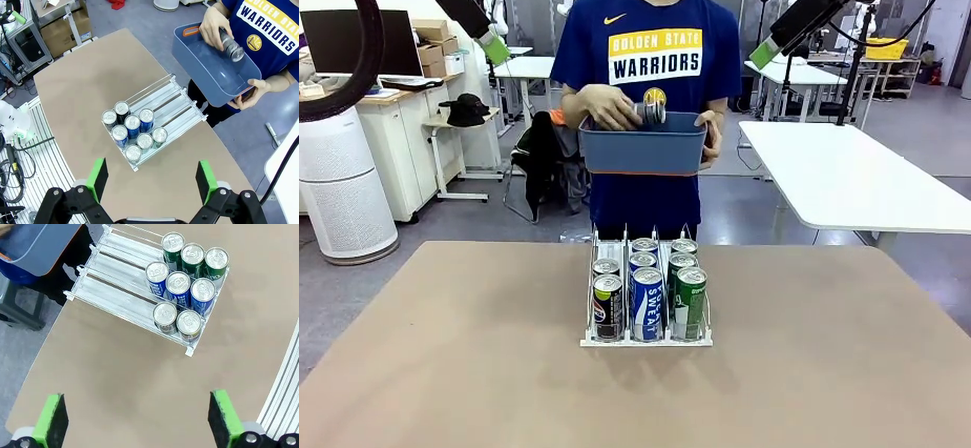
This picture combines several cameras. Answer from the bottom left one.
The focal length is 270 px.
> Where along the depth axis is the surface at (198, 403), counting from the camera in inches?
25.1
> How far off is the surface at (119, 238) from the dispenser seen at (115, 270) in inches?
3.9
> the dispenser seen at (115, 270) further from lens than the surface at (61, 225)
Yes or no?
yes
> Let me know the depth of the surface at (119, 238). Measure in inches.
29.1
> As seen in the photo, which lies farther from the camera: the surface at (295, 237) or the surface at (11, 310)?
surface at (11, 310)
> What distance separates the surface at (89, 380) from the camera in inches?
27.0
